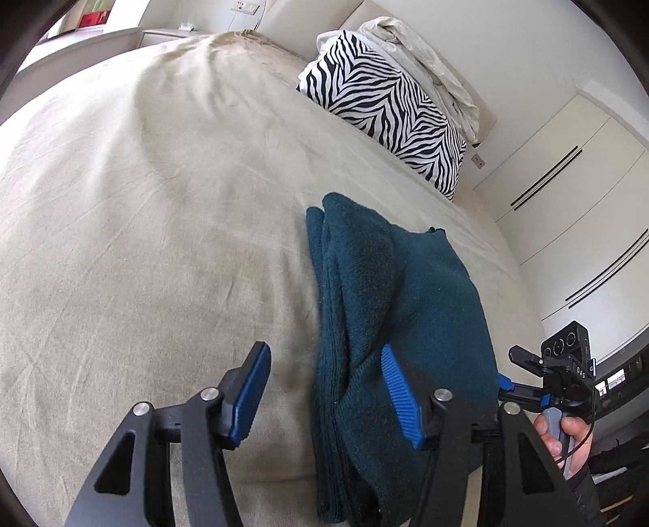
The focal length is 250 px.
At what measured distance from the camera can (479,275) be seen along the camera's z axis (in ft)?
1.564

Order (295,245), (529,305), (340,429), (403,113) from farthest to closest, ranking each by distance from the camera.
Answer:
(529,305) > (403,113) > (295,245) > (340,429)

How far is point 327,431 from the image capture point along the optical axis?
123 millimetres

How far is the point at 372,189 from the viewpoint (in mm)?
350

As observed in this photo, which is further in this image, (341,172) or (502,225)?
(502,225)

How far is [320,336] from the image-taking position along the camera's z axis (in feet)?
0.536

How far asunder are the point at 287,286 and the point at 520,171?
2.619 meters

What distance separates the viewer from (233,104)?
0.270m

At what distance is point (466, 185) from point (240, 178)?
1.318 m

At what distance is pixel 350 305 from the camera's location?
166 mm

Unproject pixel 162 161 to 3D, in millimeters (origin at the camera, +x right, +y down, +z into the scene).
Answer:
(-129, -96, 151)

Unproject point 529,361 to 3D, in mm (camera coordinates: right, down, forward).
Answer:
(278, 110, 239)

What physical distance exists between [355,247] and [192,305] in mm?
126

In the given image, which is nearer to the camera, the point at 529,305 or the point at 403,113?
the point at 403,113

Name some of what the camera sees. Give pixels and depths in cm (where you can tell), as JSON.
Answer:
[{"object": "dark teal knit garment", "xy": [389, 324]}, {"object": "beige bed sheet", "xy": [142, 243], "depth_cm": 11.5}, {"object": "zebra-print pillow", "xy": [389, 114], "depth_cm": 55.9}]

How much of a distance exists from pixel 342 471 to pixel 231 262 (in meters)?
0.143

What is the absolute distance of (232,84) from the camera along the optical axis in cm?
30.9

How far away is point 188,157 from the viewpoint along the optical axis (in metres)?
0.171
